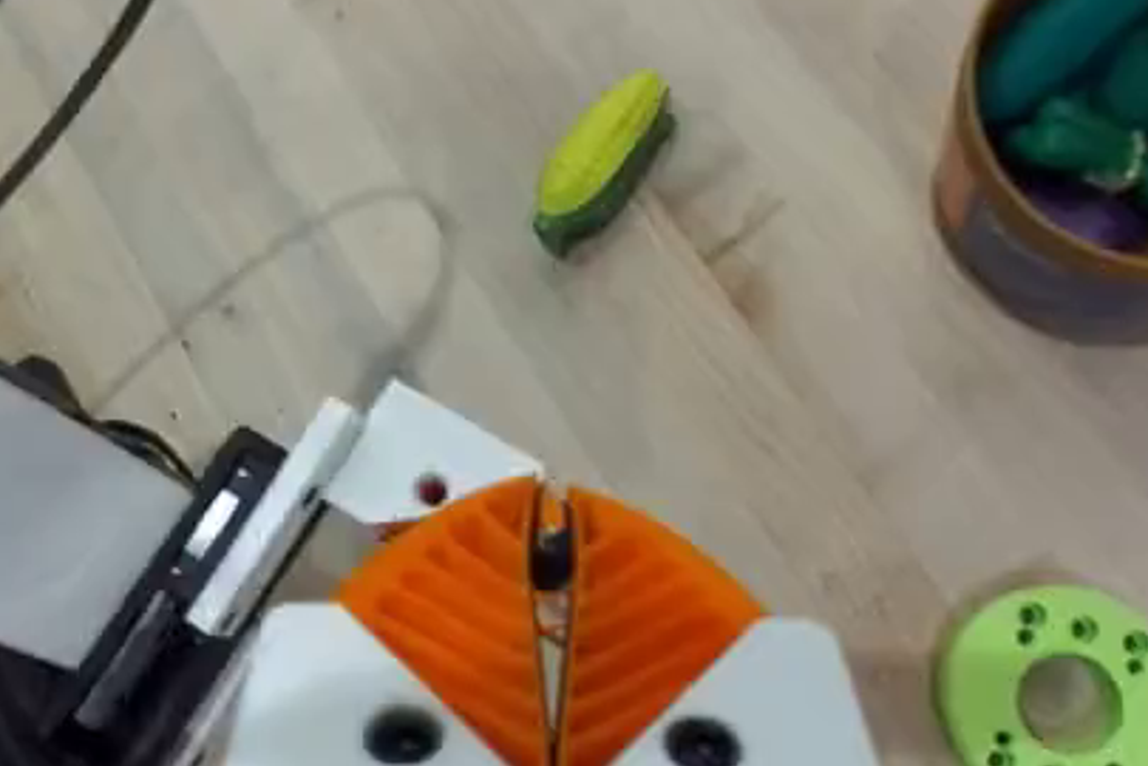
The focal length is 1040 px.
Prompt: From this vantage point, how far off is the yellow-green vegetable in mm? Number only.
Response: 456

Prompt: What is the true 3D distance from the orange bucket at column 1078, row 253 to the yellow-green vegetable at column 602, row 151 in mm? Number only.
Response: 198

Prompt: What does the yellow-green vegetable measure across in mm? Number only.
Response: 38

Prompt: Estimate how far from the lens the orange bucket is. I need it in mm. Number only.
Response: 348

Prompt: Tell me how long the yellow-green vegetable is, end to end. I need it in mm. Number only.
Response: 89

